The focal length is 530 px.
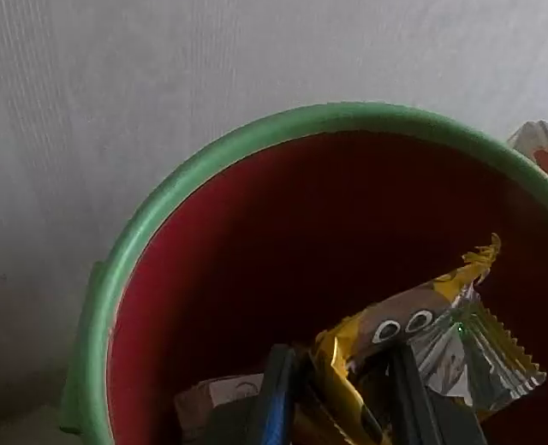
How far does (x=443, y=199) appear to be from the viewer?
0.263 meters

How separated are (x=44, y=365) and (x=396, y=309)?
1.720 ft

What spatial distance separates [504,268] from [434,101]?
270mm

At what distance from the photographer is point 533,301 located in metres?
0.248

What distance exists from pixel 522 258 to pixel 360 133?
0.106 meters

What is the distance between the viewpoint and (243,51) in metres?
0.346

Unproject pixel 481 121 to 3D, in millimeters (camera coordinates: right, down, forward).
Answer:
(232, -115, 555)

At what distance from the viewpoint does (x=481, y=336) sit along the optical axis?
11.2cm

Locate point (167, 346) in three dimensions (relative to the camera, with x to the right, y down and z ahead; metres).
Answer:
(-0.055, 0.062, 0.257)

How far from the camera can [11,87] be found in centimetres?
28.4

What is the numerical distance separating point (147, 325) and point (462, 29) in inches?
14.25

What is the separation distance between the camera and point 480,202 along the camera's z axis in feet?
0.831

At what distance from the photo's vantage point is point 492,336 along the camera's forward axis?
0.113m

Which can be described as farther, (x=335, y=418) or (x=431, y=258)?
(x=431, y=258)

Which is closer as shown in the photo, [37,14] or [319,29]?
[37,14]

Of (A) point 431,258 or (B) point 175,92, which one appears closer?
(A) point 431,258

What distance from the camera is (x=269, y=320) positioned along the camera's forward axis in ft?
1.046

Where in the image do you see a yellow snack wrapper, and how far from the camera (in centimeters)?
[426,333], 11.0 centimeters
